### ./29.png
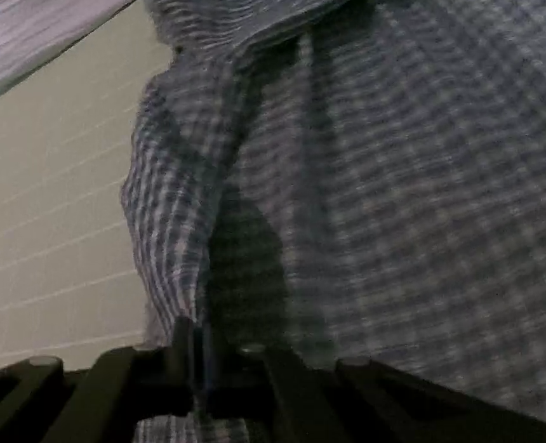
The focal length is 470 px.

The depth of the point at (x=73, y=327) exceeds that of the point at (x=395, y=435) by 0.23 meters.
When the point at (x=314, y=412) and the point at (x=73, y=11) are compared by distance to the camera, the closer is the point at (x=314, y=412).
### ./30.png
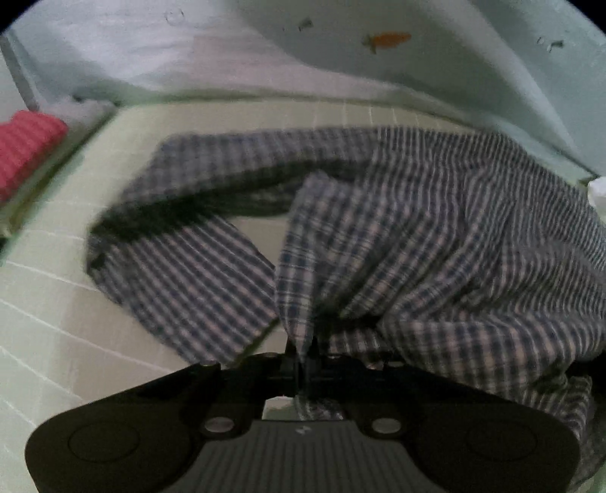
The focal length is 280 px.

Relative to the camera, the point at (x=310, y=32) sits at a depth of 0.32 meters.
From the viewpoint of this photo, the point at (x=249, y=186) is 0.22 meters away.
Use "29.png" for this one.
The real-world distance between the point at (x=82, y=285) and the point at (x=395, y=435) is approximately 0.30 meters.
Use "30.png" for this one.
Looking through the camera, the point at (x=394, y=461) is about 0.05 meters away.
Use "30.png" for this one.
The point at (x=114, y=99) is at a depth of 0.33 meters.
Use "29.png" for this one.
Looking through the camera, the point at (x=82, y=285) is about 0.32 meters away.
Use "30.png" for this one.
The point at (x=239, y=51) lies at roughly 0.33 meters from the camera.
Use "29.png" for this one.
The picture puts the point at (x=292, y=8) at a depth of 0.32 meters.
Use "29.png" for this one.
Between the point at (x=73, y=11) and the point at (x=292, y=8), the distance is 0.41 meters.
